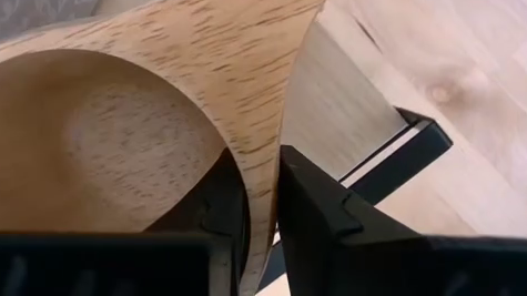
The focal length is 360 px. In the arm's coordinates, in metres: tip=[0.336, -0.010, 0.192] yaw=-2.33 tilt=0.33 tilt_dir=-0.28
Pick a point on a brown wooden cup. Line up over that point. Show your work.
Brown wooden cup: pixel (108, 134)
Where the gripper would land: (276, 109)
Gap right in the picture: about -0.053 m
Gap up in the picture: about 0.006 m (measured in the arm's xy plane; from this camera angle, the point appears below the landing spot)
Picture right, in the arm's axes = (cos(yaw), sin(yaw)) = (cos(-2.33), sin(-2.33)) = (-0.688, -0.725)
Picture up, in the arm's axes = (-sin(yaw), cos(yaw)) = (0.725, -0.688)
Move = gap right * picture right + gap up * picture up = -0.053 * (-0.688, -0.725) + 0.006 * (0.725, -0.688) = (0.041, 0.034) m
Target = tip + move = (0.336, -0.010) + (0.041, 0.034) = (0.377, 0.024) m
Length of the move = sqrt(0.041^2 + 0.034^2) = 0.053 m
Lined up before the move (within 0.02 m)? 0.053 >= 0.02, so no
